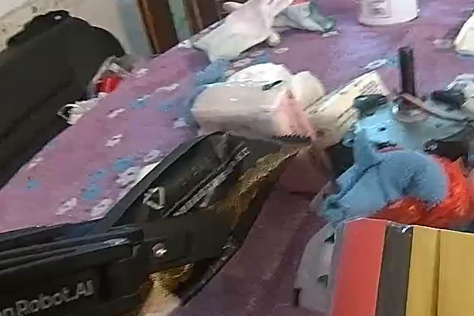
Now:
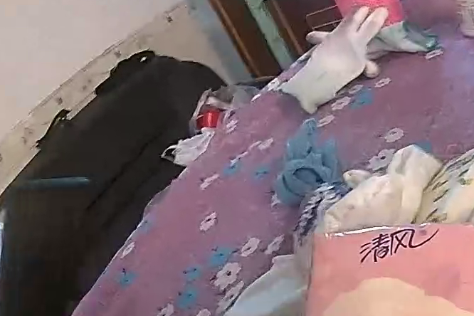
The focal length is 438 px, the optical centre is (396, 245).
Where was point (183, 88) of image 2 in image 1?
[88, 53]
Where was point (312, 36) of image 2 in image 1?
[227, 6]
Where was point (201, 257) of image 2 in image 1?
[106, 165]
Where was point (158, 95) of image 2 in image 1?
[64, 54]
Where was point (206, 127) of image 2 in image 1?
[104, 91]
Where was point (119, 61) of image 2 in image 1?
[35, 16]
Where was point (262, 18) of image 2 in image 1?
out of view
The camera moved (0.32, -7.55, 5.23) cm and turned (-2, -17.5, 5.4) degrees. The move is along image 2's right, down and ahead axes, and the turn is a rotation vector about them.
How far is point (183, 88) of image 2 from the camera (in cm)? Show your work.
In image 1: (88, 53)
Lens distortion: too large to triangulate
Depth ≈ 127.0 cm
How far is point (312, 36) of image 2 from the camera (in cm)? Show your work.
In image 1: (227, 6)
Lens distortion: too large to triangulate
Depth ≈ 51.2 cm
